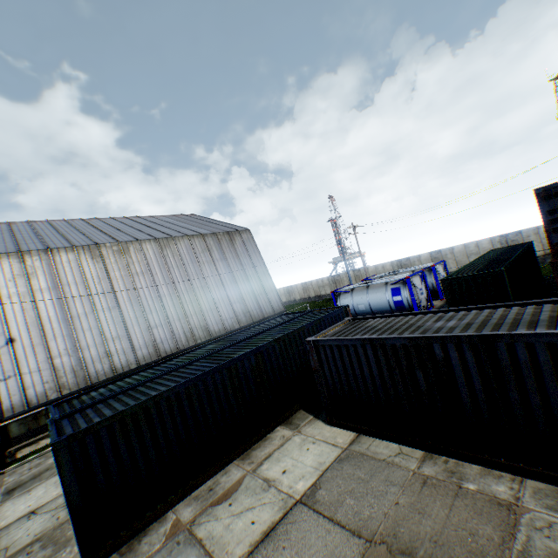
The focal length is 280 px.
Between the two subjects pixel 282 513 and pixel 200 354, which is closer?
pixel 282 513

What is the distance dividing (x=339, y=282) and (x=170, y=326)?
95.4 ft

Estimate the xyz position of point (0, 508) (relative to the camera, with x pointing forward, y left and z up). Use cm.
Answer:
(993, 991, -818)

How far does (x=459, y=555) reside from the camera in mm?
4625

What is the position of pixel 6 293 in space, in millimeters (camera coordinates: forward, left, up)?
(16797, 16403, -866)

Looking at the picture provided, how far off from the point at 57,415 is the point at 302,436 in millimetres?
7645

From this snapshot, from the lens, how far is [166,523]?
7090 millimetres

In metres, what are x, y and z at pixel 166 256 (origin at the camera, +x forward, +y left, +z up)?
(23.73, 9.53, 1.89)

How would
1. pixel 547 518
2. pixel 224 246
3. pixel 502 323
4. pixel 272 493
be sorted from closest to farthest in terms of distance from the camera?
1. pixel 547 518
2. pixel 502 323
3. pixel 272 493
4. pixel 224 246

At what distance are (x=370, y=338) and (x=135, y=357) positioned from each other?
687 inches

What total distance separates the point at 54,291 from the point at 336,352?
19.1 m

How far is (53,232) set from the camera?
23594mm

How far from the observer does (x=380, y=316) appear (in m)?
9.99

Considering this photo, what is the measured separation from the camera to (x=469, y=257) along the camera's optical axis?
102ft

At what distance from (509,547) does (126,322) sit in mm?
21292

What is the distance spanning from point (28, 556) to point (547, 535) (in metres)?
11.7

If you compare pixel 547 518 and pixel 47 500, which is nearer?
pixel 547 518

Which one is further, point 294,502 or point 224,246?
point 224,246

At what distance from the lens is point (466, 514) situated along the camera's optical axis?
525cm

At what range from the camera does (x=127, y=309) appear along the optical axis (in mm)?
20328

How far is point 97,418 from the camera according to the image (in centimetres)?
750

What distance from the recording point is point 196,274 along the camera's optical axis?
24.7 metres

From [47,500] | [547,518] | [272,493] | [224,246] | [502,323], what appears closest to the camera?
[547,518]
